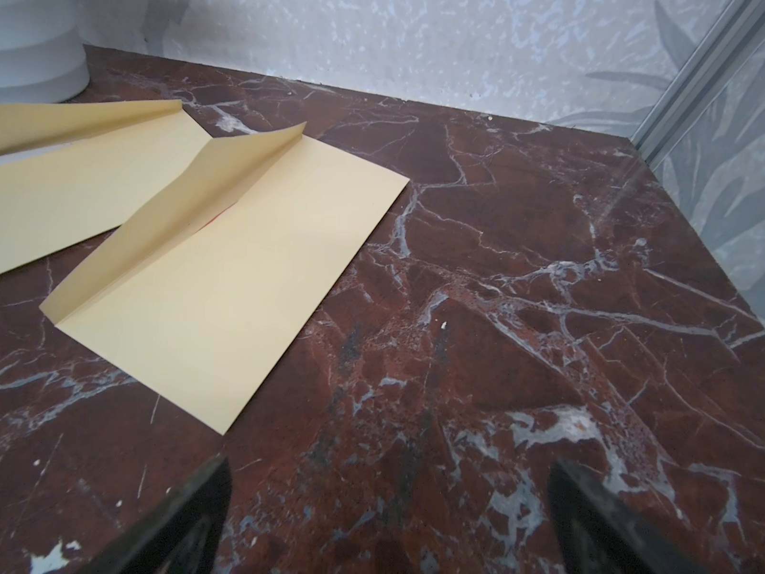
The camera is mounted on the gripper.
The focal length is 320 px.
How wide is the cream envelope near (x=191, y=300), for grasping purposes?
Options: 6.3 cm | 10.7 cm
10.7 cm
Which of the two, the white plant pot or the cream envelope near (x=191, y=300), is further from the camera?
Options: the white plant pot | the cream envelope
the white plant pot
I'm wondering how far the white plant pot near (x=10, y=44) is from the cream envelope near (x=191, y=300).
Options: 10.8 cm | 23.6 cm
23.6 cm
